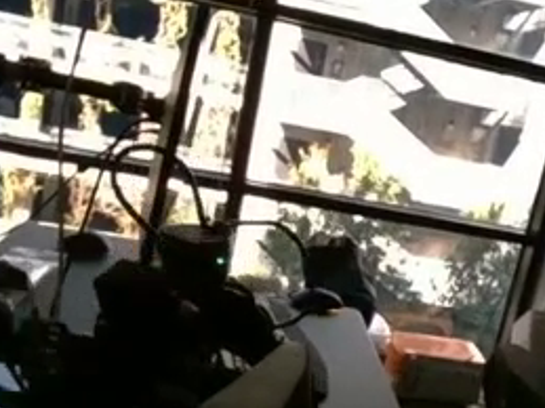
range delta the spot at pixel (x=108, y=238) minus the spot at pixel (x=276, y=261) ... -2.0 m.
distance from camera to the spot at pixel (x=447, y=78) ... 3.4 m.
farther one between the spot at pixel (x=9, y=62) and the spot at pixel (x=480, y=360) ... The spot at pixel (x=480, y=360).
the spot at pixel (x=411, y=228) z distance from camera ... 3.5 m.
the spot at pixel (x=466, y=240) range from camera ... 3.5 m.
